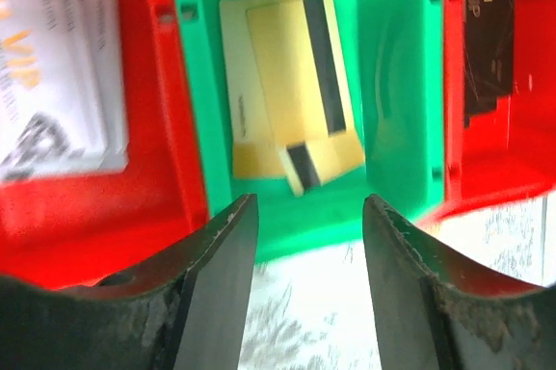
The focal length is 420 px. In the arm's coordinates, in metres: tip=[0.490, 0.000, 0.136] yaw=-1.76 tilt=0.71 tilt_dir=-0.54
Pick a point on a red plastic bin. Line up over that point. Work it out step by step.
Red plastic bin: pixel (530, 146)
Going straight down, the gripper lands at: (258, 142)
Offset right in the image ≈ 0.196 m
Offset up in the image ≈ -0.012 m
Image right, in the arm's axes = (cos(yaw), sin(yaw)) = (cos(-1.76), sin(-1.76)) = (-0.188, -0.982)
Image up, in the arm's axes = (-sin(yaw), cos(yaw)) = (0.982, -0.188)
Move = offset right × image right + offset up × image up = 0.196 × (-0.188, -0.982) + (-0.012) × (0.982, -0.188) = (-0.049, -0.190) m
Target = tip + move = (0.490, 0.000) + (-0.049, -0.190) = (0.441, -0.190) m
Length of the move = √((-0.049)² + (-0.190)²) = 0.196 m
Lined up to begin with (within 0.02 m)? 0.196 ≥ 0.02, so no
